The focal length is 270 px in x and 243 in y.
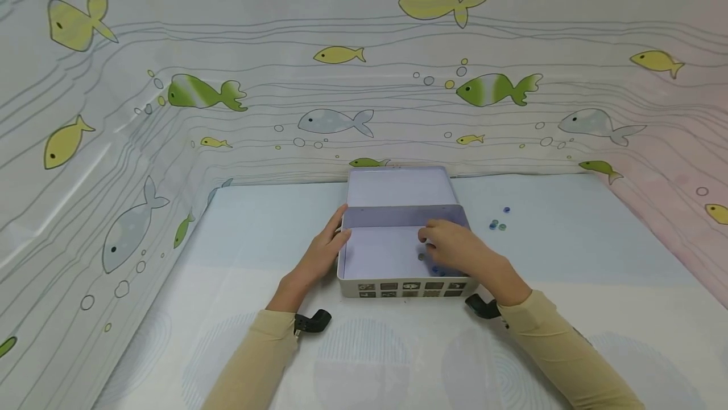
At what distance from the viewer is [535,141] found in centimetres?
65.3

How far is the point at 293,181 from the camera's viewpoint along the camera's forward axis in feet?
2.363

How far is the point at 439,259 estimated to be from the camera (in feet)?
1.451

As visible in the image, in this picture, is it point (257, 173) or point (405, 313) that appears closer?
point (405, 313)

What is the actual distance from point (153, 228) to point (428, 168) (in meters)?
0.579

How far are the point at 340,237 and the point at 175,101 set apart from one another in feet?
1.408

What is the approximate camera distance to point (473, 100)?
55.0 cm

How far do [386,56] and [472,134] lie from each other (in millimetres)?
272

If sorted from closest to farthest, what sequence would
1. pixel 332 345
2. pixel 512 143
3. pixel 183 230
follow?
1. pixel 332 345
2. pixel 183 230
3. pixel 512 143

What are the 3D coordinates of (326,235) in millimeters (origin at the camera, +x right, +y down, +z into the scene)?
(-78, 62, 486)

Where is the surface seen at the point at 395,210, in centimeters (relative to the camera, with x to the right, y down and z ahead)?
(5.6, 1.2, 56.2)

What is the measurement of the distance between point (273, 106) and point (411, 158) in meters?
0.340

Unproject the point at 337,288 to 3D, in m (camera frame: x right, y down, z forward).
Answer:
(-0.059, 0.172, 0.492)

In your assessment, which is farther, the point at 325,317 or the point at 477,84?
the point at 477,84

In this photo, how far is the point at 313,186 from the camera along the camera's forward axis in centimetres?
72.9

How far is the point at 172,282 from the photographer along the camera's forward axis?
0.509 metres

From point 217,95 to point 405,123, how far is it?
15.10 inches

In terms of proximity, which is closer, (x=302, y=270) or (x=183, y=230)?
(x=302, y=270)

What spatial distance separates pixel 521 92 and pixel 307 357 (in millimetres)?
682

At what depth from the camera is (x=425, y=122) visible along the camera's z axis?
0.595 m

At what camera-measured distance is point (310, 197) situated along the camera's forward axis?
0.695 meters

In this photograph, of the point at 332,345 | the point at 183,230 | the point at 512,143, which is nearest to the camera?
the point at 332,345

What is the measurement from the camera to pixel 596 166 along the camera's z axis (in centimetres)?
67.8
